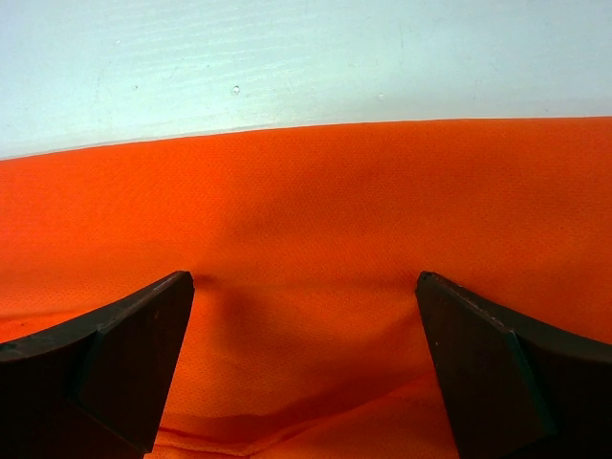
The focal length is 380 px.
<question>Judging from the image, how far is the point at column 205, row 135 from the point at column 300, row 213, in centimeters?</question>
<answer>6.4 centimeters</answer>
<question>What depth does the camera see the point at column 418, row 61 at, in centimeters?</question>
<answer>15.7 centimeters</answer>
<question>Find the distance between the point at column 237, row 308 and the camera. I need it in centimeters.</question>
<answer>15.9 centimeters</answer>
